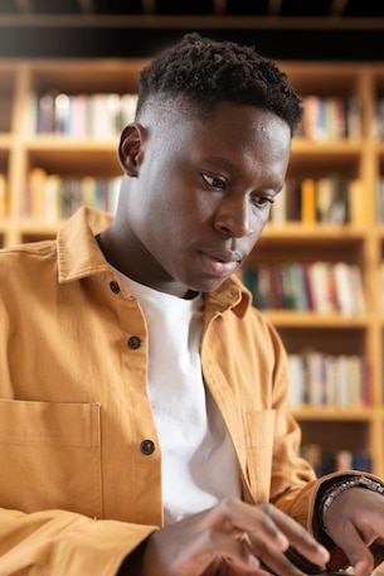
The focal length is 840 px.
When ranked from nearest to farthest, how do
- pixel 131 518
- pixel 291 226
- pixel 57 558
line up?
pixel 57 558
pixel 131 518
pixel 291 226

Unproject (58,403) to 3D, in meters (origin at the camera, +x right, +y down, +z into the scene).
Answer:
(-0.17, 0.14, 1.04)

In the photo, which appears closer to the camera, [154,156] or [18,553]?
[18,553]

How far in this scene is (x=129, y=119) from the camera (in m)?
3.48

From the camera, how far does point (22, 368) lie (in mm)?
1059

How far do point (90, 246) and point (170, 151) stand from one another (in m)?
0.17

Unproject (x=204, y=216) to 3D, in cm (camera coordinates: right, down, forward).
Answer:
(2, -10, 111)

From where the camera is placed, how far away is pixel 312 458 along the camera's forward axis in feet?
11.0

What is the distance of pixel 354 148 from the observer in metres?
3.49

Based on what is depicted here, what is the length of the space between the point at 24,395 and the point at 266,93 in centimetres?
51

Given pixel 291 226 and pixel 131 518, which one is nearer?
pixel 131 518

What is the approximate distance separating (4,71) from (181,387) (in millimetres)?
2859

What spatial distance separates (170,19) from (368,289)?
1544mm

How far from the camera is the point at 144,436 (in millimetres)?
1049

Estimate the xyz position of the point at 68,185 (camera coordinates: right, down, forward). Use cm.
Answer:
(-51, -42, 345)

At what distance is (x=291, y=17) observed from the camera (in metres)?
3.87

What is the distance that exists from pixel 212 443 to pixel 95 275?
0.29 metres

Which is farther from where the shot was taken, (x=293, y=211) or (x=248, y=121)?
(x=293, y=211)

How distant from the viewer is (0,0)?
3818mm

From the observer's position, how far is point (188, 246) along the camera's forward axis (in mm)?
1129

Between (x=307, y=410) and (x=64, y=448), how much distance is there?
2394 millimetres

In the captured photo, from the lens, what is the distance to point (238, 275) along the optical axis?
134 inches

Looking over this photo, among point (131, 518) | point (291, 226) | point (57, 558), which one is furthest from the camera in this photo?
point (291, 226)
